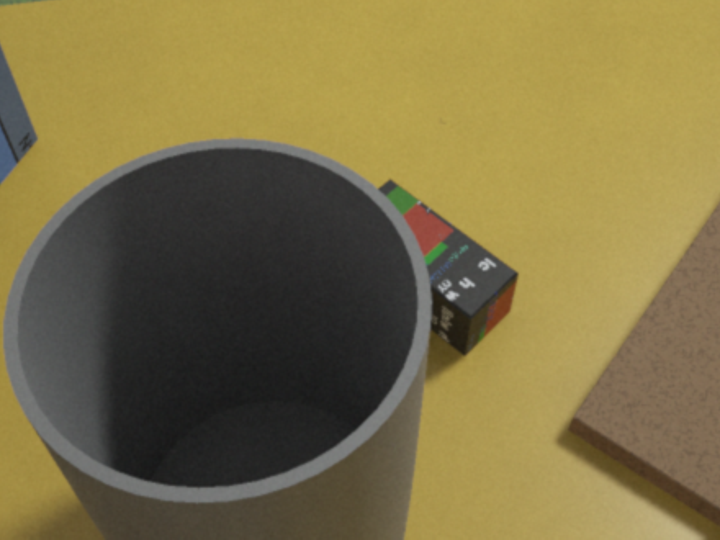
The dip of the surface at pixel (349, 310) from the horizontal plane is 90 degrees.
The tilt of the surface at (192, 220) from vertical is 0 degrees.
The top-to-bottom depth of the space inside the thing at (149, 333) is 5 inches.
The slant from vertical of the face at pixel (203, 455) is 90 degrees.
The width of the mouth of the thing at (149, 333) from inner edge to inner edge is 3 inches.
